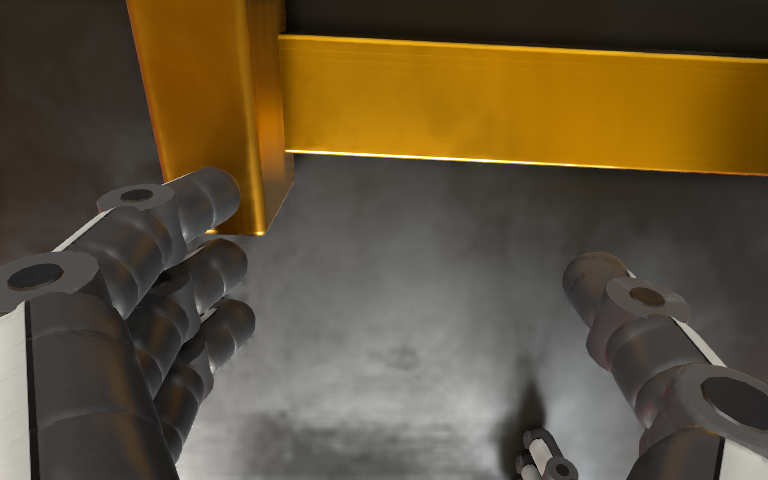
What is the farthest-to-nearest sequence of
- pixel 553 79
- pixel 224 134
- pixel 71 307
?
pixel 553 79
pixel 224 134
pixel 71 307

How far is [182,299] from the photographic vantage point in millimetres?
109

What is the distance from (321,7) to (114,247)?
112mm

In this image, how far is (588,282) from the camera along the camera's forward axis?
0.401 ft

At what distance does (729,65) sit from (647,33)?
2.8 centimetres

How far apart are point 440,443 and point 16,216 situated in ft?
0.82

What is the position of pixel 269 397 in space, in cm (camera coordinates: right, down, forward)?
(-6.5, 8.9, 24.6)

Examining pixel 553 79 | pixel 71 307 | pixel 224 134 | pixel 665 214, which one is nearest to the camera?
pixel 71 307

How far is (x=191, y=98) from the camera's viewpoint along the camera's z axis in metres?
0.12

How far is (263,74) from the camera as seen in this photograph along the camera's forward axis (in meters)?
0.13

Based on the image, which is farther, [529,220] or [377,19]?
[529,220]

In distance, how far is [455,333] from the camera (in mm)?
221

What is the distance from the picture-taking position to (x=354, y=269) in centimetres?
20.4

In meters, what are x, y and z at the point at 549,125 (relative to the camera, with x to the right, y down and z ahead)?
(0.058, -0.040, 0.152)

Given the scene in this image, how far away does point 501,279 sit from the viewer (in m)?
0.20

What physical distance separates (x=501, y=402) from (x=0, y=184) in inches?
10.42

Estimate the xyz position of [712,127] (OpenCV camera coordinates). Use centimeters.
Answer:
(11.5, -3.9, 15.2)

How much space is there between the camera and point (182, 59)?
0.368 ft

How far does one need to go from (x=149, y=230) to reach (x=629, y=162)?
0.513ft

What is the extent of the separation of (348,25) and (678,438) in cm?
15.0

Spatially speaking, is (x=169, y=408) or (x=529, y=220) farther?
(x=529, y=220)

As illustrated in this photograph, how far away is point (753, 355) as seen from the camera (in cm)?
22.6

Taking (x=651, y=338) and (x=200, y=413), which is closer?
(x=651, y=338)
